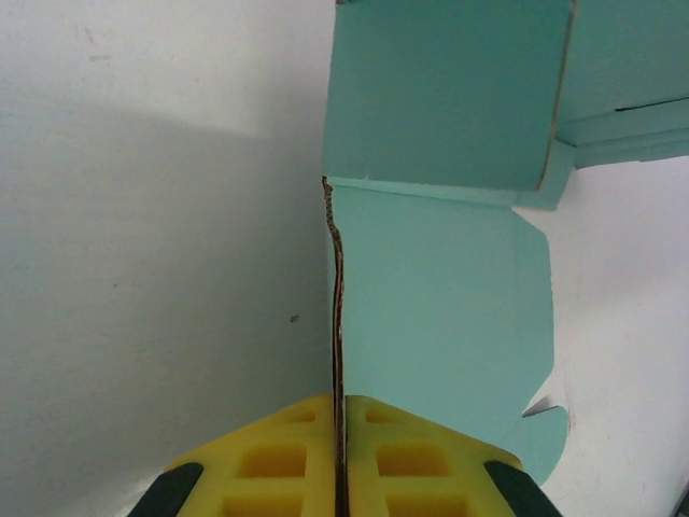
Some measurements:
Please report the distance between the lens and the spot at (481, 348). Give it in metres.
0.178
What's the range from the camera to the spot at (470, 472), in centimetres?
6.1
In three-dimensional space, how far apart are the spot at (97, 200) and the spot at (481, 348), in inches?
6.0
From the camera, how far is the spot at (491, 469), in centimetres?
6.2
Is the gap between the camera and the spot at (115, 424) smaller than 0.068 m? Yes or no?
No
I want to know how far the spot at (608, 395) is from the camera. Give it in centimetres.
28.2
